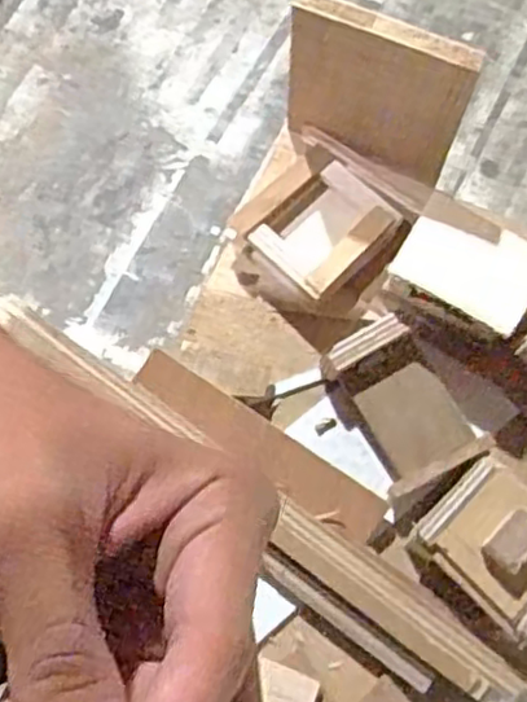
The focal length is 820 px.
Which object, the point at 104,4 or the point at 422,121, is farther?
the point at 104,4

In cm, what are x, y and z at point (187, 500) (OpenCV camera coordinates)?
(-1.8, 3.6, 19.7)

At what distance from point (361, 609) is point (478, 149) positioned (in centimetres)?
120.8

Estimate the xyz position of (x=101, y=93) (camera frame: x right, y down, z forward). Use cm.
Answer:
(-32.0, -51.0, 164.6)

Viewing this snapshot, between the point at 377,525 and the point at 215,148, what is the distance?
116.2 centimetres

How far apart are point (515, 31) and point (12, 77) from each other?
3.290ft

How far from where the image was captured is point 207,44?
1.668 m

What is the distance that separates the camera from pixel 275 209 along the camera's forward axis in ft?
2.033

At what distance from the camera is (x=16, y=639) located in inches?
6.50

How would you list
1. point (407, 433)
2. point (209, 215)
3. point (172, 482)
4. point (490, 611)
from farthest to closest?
point (209, 215)
point (407, 433)
point (490, 611)
point (172, 482)

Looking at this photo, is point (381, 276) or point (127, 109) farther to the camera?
point (127, 109)

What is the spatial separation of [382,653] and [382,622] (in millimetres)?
19

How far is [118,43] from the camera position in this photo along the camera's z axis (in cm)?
167.0

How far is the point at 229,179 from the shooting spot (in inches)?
61.88

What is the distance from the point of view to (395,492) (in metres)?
0.572

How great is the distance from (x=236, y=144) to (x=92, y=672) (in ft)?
4.917

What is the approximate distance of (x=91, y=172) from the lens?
1.593m

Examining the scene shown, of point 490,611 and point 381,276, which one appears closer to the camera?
point 490,611

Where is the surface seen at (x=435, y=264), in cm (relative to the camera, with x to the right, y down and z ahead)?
(11.9, -5.9, 56.5)

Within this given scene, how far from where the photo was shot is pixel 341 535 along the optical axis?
0.561 meters

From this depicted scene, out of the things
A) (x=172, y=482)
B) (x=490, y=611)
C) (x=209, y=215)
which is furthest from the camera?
(x=209, y=215)

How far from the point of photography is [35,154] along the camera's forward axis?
1.598m
